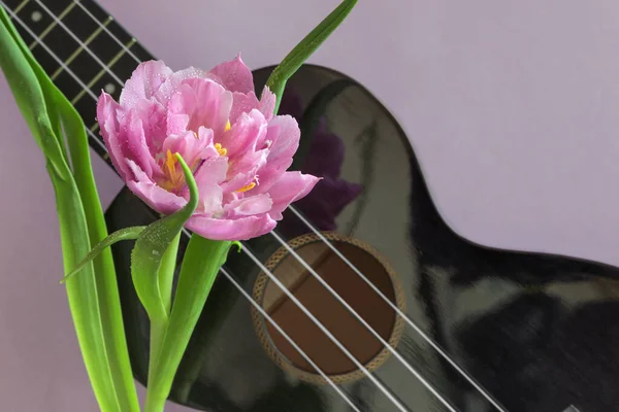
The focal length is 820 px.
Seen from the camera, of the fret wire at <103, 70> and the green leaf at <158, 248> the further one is the fret wire.
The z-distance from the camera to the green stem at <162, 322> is 11.9 inches.
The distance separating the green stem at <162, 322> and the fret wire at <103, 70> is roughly 5.6 inches.
